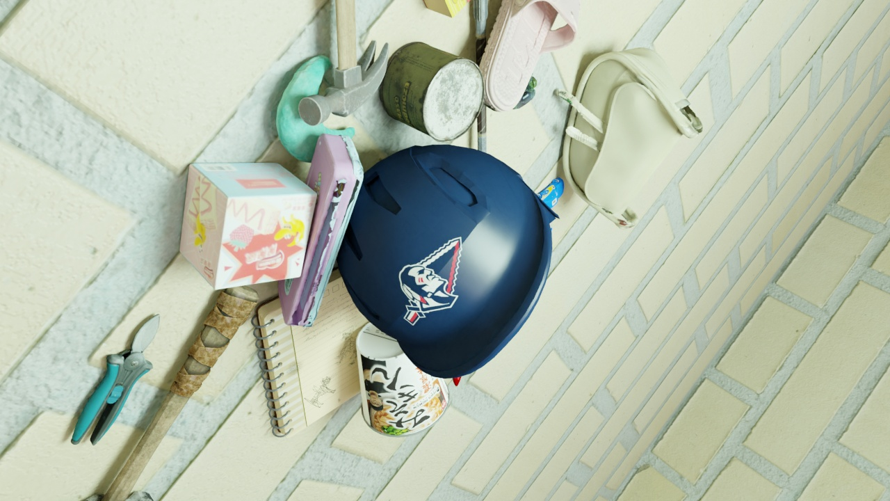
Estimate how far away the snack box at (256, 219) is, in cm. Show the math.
Opposite edges: (181, 225), (310, 225)
Physical span: about 12.3 cm
Span in pixels = 310 - 181 = 129 px
Focal length: about 640 px
Distance = focal length * physical span / span in pixels = 640 * 12.3 / 129 = 61.0 cm
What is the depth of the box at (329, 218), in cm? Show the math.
Opposite edges: (346, 136), (295, 325)
Physical span: about 20.1 cm
Span in pixels = sqrt((346 - 295)^2 + (325 - 136)^2) = 196 px
Distance = focal length * physical span / span in pixels = 640 * 20.1 / 196 = 65.6 cm
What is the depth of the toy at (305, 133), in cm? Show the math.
Opposite edges: (320, 55), (348, 136)
Physical span: about 8.5 cm
Span in pixels = sqrt((348 - 320)^2 + (136 - 55)^2) = 86 px
Distance = focal length * physical span / span in pixels = 640 * 8.5 / 86 = 63.3 cm
